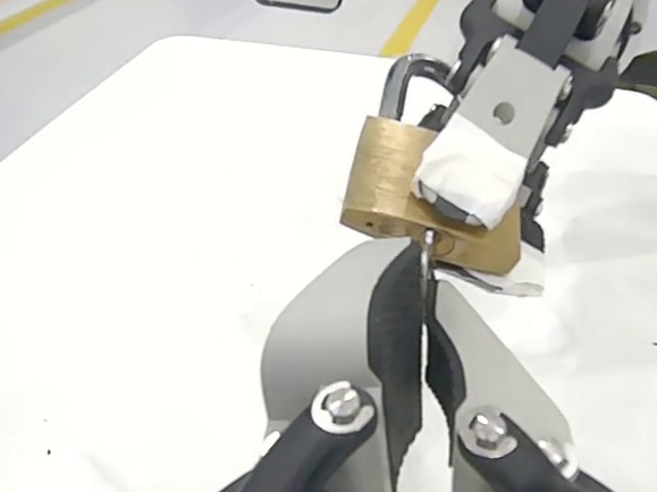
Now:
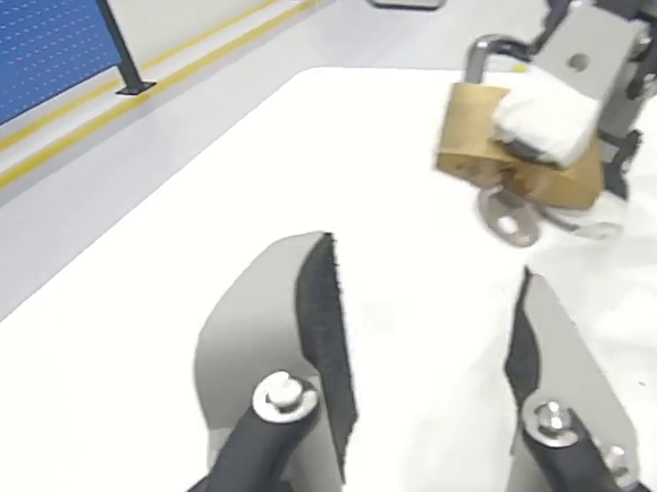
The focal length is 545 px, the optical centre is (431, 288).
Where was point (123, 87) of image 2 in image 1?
out of view
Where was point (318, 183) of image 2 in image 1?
[184, 172]
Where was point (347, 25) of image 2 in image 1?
out of view
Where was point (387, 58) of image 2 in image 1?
[253, 21]
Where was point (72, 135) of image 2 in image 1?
out of view
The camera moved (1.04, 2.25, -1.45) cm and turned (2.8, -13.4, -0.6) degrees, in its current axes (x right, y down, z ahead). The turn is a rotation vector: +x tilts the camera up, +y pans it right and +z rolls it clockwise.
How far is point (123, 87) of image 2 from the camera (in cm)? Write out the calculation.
Match in image 1: out of view, so can't triangulate
Estimated depth ≈ 239.3 cm
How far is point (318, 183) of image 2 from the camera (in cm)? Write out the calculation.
Match in image 1: (184, 172)
Lens distortion: small
With the camera's turn undone = (184, 172) rotated by (-2.8, 13.4, 0.6) degrees = (328, 205)
Shift in y = 205 - 183 = 22 px
Pixels from centre = 205 - 288 = -83 px
Depth = (focal length · move down - pixels from centre · move ahead) / shift = (545 · 2.25 - (-83) · (-1.45)) / 22 = (1226.25 - 120.35) / 22 = 1105.9 / 22 = 50.3 cm
